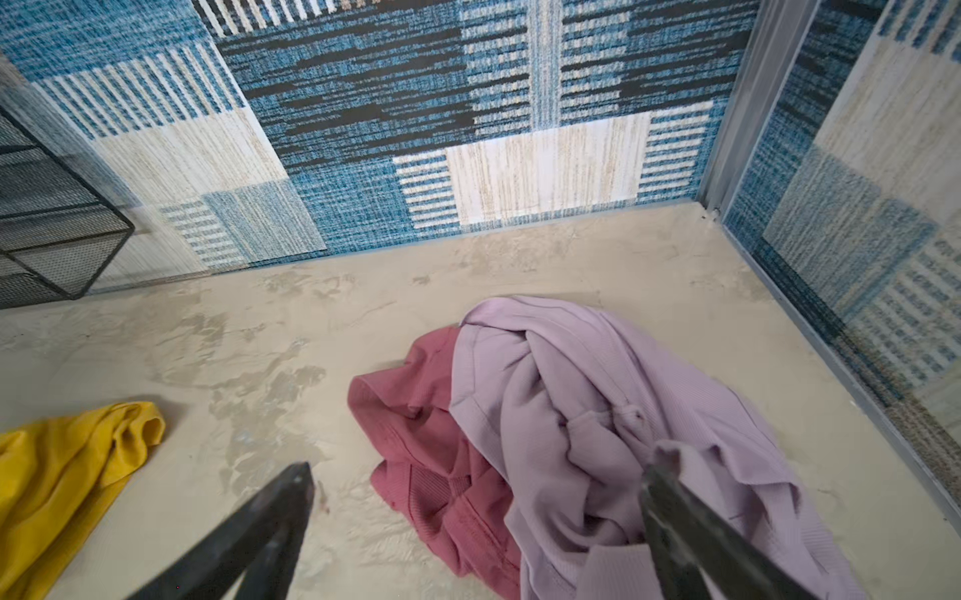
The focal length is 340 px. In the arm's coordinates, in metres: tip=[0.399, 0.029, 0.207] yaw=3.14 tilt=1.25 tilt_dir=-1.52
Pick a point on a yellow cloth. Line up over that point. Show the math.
Yellow cloth: pixel (75, 476)
Spot straight below the gripper: (514, 577)
Error right in the picture ≈ -0.391 m
Error up in the picture ≈ 0.079 m
Picture right, in the arm's axes = (cos(yaw), sin(yaw)) = (cos(3.14), sin(3.14)) = (-1.000, 0.002)
Picture up, in the arm's axes = (-sin(yaw), cos(yaw)) = (-0.002, -1.000)
Move = error right × picture right + error up × picture up = -0.391 × (-1.000, 0.002) + 0.079 × (-0.002, -1.000) = (0.391, -0.080) m
Goal = tip + move = (0.399, 0.029) + (0.391, -0.080) = (0.790, -0.051) m
Length of the move = √(0.391² + (-0.080)²) = 0.399 m
Lined up to begin with (within 0.02 m)? 0.399 ≥ 0.02, so no
